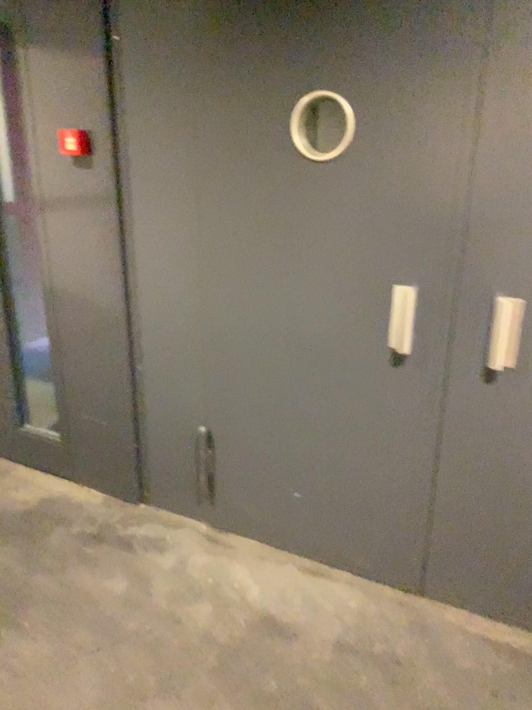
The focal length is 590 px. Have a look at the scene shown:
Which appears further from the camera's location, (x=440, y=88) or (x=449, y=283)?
(x=449, y=283)

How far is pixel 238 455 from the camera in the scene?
231 cm

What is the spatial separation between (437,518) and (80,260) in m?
1.63

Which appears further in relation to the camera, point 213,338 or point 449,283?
point 213,338

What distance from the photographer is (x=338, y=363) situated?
1.99m

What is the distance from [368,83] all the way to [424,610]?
1692 millimetres

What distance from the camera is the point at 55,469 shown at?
2.82 metres

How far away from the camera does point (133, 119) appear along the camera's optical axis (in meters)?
2.08

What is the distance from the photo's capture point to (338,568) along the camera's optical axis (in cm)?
222

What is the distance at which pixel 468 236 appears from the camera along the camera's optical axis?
5.51ft

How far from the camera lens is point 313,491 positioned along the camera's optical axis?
2186 mm

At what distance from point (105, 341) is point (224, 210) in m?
0.78

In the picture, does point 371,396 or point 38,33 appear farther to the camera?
point 38,33

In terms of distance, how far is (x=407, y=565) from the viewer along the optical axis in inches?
82.5

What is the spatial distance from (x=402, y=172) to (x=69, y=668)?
1.77 metres

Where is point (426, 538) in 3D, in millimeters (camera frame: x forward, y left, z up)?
(2031, -552, -651)

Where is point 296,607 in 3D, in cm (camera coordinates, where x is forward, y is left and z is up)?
(205, -11, -89)

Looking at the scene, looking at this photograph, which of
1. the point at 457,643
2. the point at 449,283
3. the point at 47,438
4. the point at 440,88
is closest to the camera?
the point at 440,88

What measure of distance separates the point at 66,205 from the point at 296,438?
4.11 ft

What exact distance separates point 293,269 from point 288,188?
257 millimetres

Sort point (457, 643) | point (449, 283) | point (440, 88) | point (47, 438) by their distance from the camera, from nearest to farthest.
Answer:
point (440, 88) → point (449, 283) → point (457, 643) → point (47, 438)

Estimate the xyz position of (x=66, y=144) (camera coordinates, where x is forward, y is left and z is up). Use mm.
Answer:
(2201, 734, 750)

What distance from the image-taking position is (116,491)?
2.65 meters
